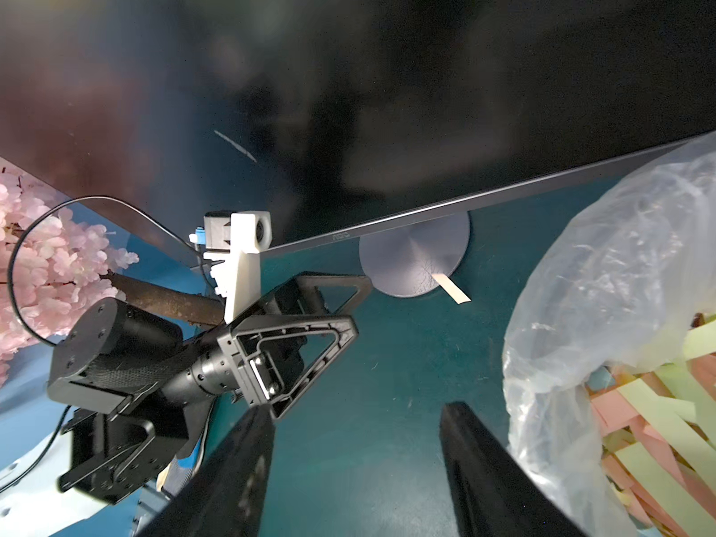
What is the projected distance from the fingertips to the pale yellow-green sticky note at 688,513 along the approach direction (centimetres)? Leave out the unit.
4.9
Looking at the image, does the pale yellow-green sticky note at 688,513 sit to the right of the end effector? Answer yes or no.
Yes
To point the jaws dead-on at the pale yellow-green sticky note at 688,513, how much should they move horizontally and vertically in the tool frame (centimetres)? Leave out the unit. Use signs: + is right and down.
22.8, 15.0
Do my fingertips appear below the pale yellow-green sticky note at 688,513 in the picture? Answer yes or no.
No
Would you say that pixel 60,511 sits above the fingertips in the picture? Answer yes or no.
No
